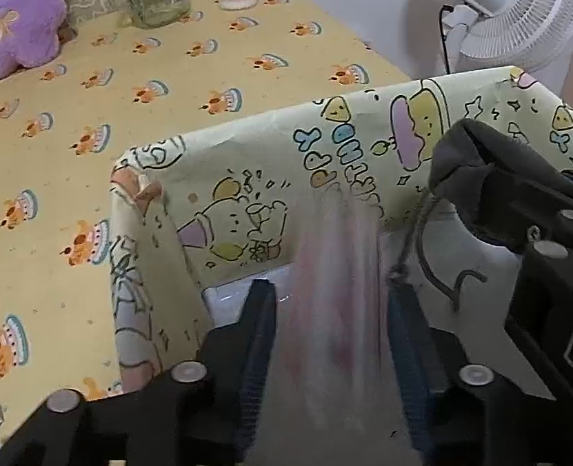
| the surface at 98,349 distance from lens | 20.7 centimetres |
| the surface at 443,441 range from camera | 6.4 centimetres |
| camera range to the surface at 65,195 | 28.6 centimetres |
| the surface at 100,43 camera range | 46.6 centimetres |
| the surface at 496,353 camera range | 18.0 centimetres |
